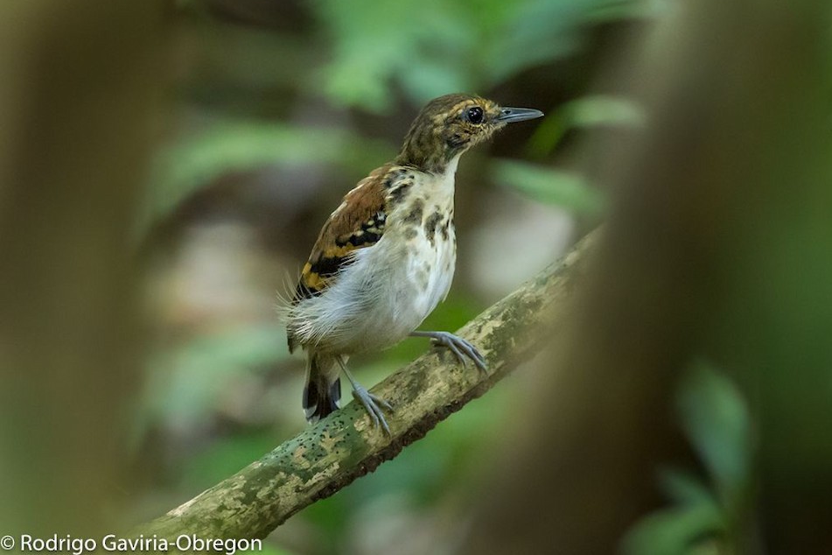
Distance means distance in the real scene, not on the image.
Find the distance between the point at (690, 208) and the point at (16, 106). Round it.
~25 cm
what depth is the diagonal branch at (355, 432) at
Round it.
~42 cm
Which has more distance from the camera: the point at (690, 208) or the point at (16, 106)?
the point at (690, 208)
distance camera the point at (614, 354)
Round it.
~59 cm
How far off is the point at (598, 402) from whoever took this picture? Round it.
~60 cm
